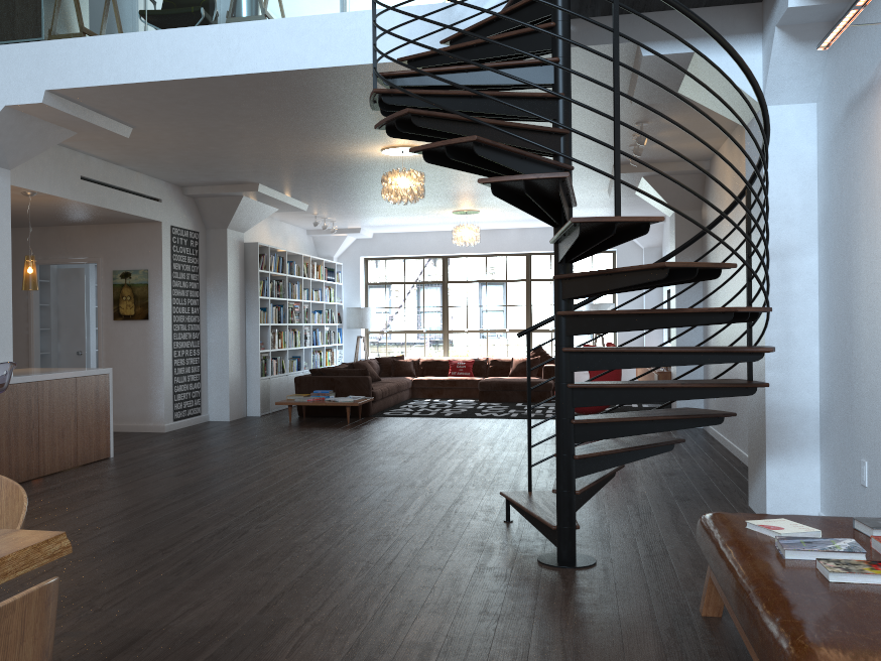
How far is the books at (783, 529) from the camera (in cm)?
332.6
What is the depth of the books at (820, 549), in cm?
300.3
